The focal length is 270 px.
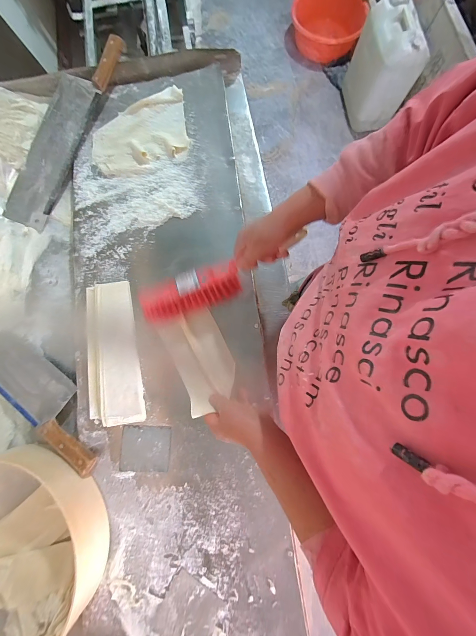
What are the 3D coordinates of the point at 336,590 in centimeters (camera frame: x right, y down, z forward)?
(9.6, 26.6, 27.3)

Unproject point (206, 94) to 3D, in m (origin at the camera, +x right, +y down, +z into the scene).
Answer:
(-0.074, -0.512, 0.601)

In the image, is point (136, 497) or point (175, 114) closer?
point (136, 497)

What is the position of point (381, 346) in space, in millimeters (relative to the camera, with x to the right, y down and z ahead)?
(100, 19, 189)

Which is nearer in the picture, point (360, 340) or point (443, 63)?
point (360, 340)

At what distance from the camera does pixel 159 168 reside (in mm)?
564

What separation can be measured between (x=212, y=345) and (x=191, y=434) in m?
0.16

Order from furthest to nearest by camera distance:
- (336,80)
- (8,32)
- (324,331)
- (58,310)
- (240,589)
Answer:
1. (336,80)
2. (8,32)
3. (58,310)
4. (240,589)
5. (324,331)

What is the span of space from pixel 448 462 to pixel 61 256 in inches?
26.27

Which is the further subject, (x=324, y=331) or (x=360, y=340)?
(x=324, y=331)

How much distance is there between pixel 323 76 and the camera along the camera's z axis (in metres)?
1.74

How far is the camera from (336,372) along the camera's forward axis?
22.7cm

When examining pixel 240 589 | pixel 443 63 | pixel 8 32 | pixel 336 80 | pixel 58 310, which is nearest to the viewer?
pixel 240 589

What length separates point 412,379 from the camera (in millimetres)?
163

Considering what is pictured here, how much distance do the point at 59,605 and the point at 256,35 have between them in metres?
2.80

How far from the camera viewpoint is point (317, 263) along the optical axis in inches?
55.87

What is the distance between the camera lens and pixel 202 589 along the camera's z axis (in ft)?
1.44

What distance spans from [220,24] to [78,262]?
7.448 ft

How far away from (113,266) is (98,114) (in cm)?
38.0

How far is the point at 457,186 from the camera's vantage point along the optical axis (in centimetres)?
17.2

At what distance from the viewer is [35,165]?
1.906 ft

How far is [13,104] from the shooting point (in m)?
0.58

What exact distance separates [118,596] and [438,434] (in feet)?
1.86
